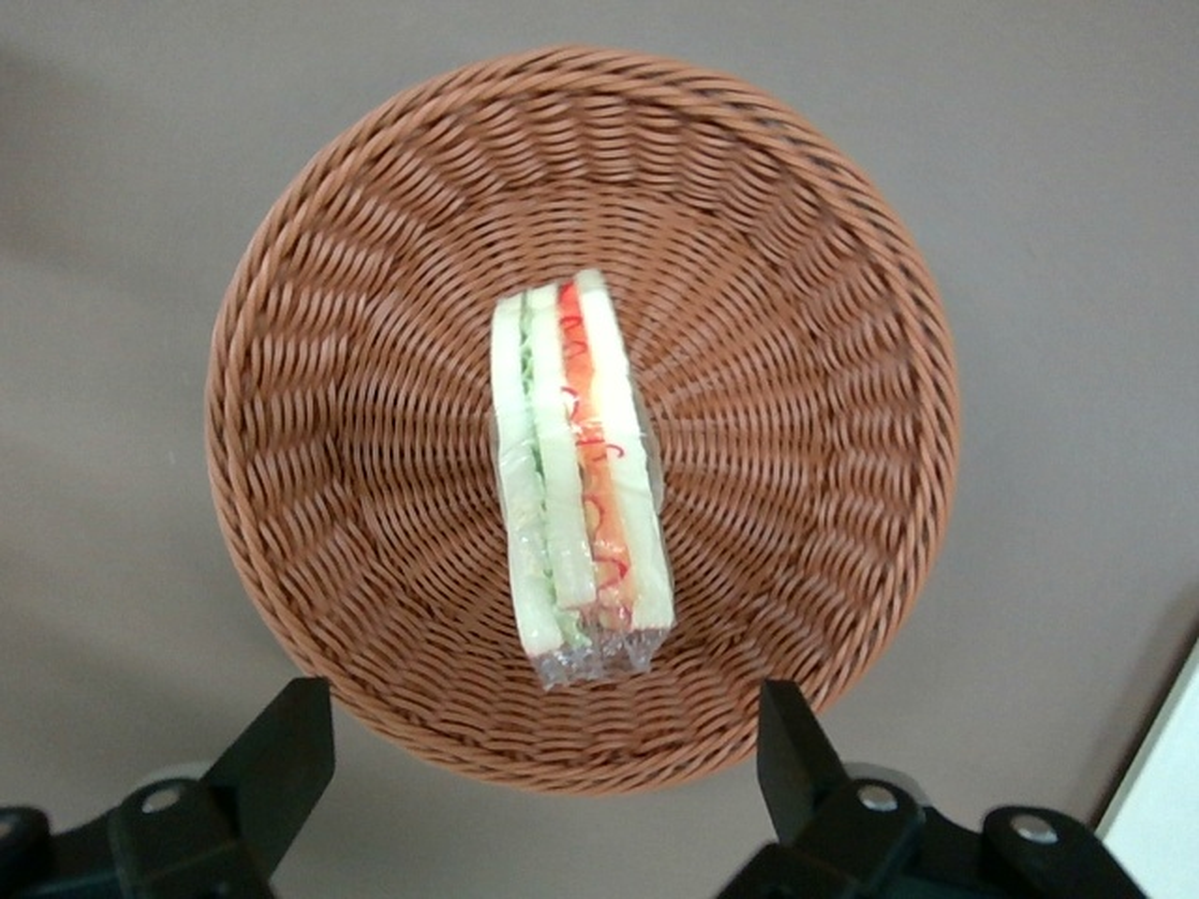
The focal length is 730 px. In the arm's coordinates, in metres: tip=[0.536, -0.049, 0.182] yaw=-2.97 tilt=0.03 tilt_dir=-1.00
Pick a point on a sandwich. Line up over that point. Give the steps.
Sandwich: at (576, 469)
Where the gripper would land: (564, 612)
Gap right in the picture: about 0.004 m
Gap up in the picture: about 0.038 m
Picture right, in the arm's axes = (cos(yaw), sin(yaw)) = (cos(-2.97), sin(-2.97)) = (-0.985, -0.171)
Picture up, in the arm's axes = (-sin(yaw), cos(yaw)) = (0.171, -0.985)
Move = gap right * picture right + gap up * picture up = 0.004 * (-0.985, -0.171) + 0.038 * (0.171, -0.985) = (0.003, -0.038) m
Target = tip + move = (0.536, -0.049) + (0.003, -0.038) = (0.539, -0.087) m
Distance to move = sqrt(0.003^2 + (-0.038)^2) = 0.038 m
Lined up before the move (within 0.02 m)? 0.038 >= 0.02, so no
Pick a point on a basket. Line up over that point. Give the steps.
Basket: at (356, 281)
Where the gripper would land: (564, 612)
Gap right in the picture: about -0.090 m
Gap up in the picture: about 0.107 m
Picture right, in the arm's axes = (cos(yaw), sin(yaw)) = (cos(-2.97), sin(-2.97)) = (-0.985, -0.171)
Picture up, in the arm's axes = (-sin(yaw), cos(yaw)) = (0.171, -0.985)
Move = gap right * picture right + gap up * picture up = -0.090 * (-0.985, -0.171) + 0.107 * (0.171, -0.985) = (0.107, -0.090) m
Target = tip + move = (0.536, -0.049) + (0.107, -0.090) = (0.643, -0.139) m
Distance to move = sqrt(0.107^2 + (-0.090)^2) = 0.140 m
Lined up before the move (within 0.02 m)? 0.140 >= 0.02, so no
